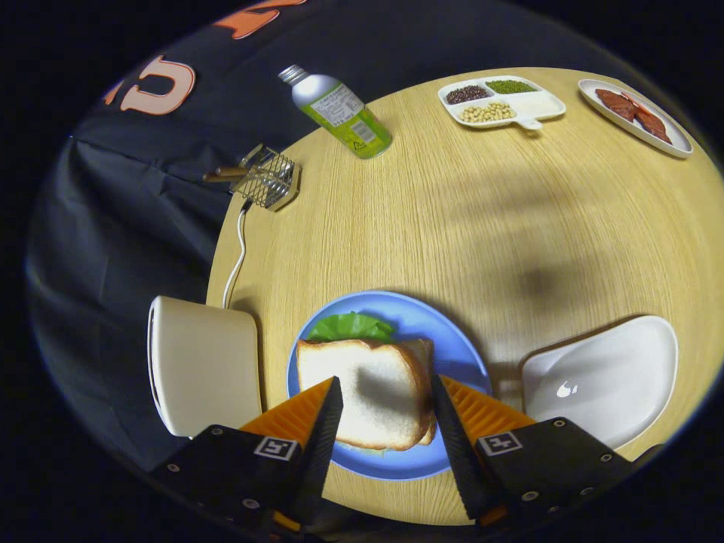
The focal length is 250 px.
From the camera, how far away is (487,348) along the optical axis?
17.1 cm

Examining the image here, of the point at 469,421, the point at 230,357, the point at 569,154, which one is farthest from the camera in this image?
the point at 230,357

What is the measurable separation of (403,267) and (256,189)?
30.3 cm

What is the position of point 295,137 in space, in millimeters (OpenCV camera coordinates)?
(-222, -486, 659)

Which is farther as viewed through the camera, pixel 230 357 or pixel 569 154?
pixel 230 357

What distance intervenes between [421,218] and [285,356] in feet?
0.848

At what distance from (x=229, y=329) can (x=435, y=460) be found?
1.002 ft

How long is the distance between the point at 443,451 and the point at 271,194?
45.9cm

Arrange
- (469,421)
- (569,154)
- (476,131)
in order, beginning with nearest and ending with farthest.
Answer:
1. (469,421)
2. (569,154)
3. (476,131)

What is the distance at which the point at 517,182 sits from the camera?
0.189m

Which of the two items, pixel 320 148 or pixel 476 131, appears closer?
pixel 476 131

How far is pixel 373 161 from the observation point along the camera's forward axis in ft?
1.054

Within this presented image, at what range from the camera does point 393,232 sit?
26.2 centimetres

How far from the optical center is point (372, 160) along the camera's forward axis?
323 mm

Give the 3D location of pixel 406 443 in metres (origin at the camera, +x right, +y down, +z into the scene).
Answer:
(0.027, 0.135, 0.129)

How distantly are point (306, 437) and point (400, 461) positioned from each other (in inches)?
6.36

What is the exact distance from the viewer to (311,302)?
11.82 inches

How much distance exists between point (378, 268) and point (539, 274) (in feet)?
0.515

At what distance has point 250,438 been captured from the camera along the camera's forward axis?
0.212ft

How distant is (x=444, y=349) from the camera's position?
0.174 meters

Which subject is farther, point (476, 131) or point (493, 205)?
point (476, 131)

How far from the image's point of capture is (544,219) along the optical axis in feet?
0.546

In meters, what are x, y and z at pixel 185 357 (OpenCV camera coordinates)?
(-0.222, 0.116, 0.230)
